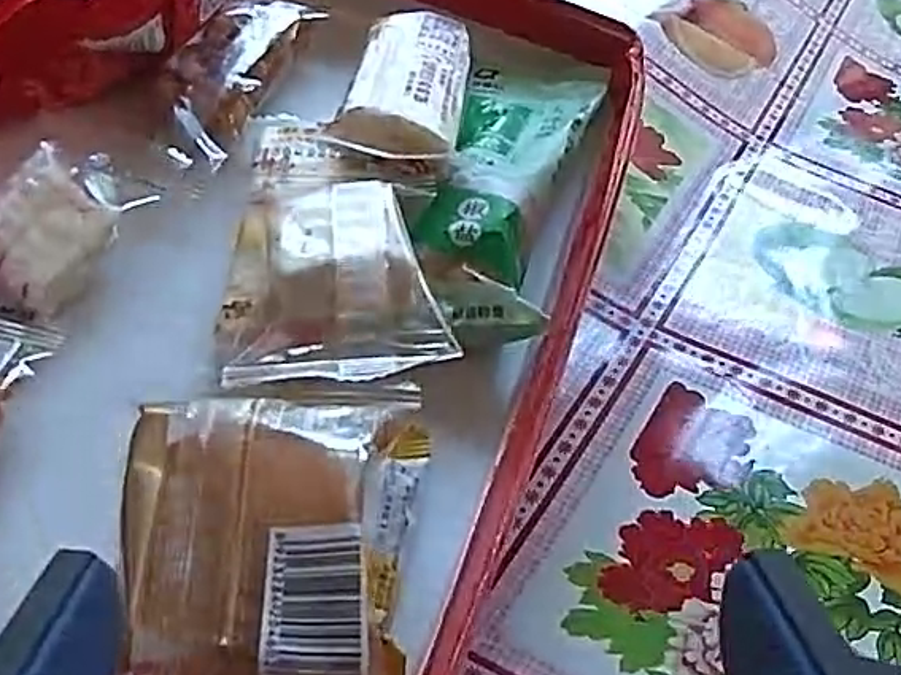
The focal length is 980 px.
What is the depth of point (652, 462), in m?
0.251
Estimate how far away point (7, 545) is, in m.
0.203
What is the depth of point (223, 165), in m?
0.276
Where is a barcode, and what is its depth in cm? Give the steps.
Location: (315, 569)
Opposite edges: (264, 602), (364, 602)
Size in the image = 364 - 264 = 100 px
True size ~ 1.8 cm
Distance = focal length * true size / size in the image = 980 * 1.8 / 100 = 17.6 cm
